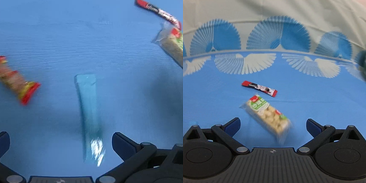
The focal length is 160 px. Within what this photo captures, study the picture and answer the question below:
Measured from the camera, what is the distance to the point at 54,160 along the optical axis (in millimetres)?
160

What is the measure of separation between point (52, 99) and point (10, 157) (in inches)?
3.33

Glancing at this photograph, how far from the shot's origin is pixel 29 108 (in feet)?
0.55

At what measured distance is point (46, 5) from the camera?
0.21m

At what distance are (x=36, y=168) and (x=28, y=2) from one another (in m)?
0.24

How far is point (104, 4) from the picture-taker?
23.0 centimetres

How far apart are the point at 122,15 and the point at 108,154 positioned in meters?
0.20

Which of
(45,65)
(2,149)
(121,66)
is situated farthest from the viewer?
(121,66)

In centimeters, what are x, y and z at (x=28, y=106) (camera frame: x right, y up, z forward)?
(-7.1, -1.7, 16.8)

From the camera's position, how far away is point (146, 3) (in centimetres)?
24.7

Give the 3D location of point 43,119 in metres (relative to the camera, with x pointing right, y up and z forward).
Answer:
(-0.053, -0.032, 0.168)

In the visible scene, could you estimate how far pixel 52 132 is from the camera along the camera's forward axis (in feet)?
0.55

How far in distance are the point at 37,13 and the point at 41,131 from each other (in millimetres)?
167

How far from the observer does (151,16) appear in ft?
0.81

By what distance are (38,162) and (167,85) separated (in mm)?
201

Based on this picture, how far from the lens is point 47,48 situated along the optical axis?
0.19 metres

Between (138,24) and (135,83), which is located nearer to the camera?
(135,83)

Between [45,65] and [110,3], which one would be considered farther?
[110,3]

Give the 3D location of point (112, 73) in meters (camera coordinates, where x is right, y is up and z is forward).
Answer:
(0.027, 0.022, 0.200)

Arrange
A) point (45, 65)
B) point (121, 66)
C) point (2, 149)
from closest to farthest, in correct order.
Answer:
point (2, 149) < point (45, 65) < point (121, 66)

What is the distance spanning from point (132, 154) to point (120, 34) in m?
0.17

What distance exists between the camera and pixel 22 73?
17.6 cm

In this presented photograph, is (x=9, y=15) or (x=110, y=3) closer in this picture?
(x=9, y=15)
